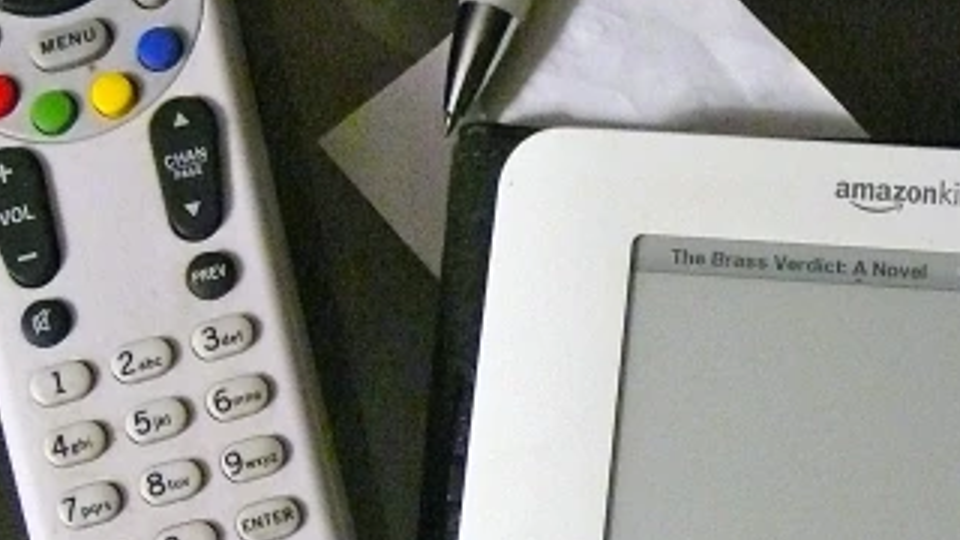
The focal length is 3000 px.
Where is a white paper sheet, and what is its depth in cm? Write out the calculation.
Position in the image: (592, 73)
Edges: (328, 151), (754, 19)
Apparent size = √((754 − 328)² + (151 − 19)²) = 446 px
Physical size ≈ 7.5 cm
Depth = focal length × physical size ÷ apparent size = 3000 × 7.5 ÷ 446 = 50.4 cm
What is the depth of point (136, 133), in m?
0.484
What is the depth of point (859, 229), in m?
0.471
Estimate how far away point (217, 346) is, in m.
0.476
